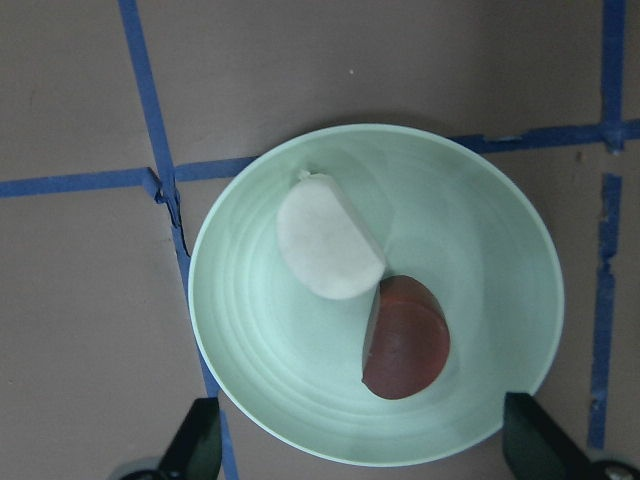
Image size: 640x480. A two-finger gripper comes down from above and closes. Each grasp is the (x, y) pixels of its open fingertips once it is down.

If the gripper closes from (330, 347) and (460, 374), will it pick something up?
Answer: Yes

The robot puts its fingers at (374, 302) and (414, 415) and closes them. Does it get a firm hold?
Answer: No

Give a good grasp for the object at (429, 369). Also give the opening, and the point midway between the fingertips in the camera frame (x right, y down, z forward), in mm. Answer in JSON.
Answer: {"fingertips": [[351, 317], [459, 343]], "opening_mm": 62, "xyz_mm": [46, 50, 260]}

